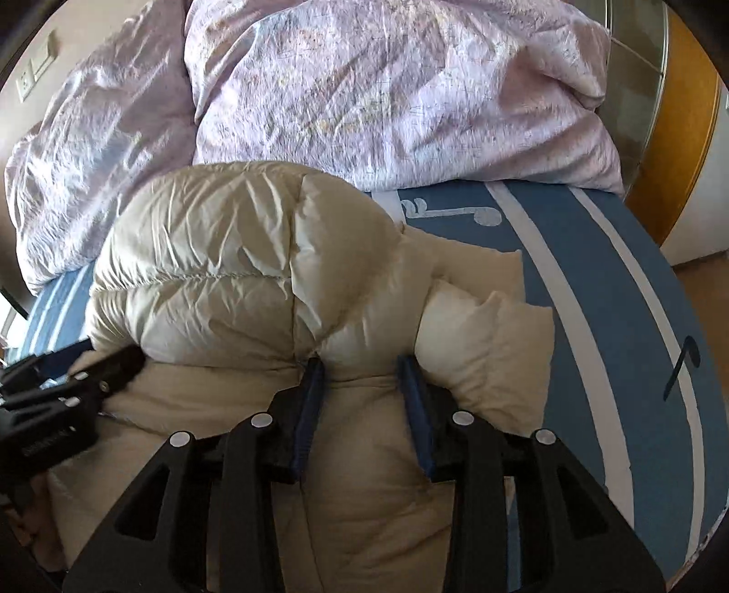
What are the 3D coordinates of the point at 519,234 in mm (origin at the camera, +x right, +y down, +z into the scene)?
(149, -60, 235)

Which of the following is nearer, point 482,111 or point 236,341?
point 236,341

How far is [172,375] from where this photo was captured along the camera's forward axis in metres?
0.114

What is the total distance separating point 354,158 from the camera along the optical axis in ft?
0.843

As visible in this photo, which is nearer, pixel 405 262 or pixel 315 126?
pixel 405 262

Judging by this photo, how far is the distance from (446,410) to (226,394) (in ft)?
0.319

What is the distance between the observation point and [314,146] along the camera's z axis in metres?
0.250

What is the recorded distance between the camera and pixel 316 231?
10.4cm

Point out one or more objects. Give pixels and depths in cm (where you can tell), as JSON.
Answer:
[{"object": "wooden wardrobe", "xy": [665, 137]}, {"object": "jacket", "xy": [219, 256], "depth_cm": 10.3}]

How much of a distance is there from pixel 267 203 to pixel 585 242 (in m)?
0.298

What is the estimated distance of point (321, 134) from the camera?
242 mm

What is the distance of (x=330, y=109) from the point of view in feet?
0.735

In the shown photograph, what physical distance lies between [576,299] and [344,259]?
0.675 feet

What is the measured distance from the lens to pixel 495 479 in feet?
0.171

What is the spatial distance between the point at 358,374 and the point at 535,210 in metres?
0.263

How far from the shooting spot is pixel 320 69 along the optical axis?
0.630 feet

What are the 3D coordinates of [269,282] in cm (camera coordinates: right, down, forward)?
(-3.8, -0.6, 10.9)
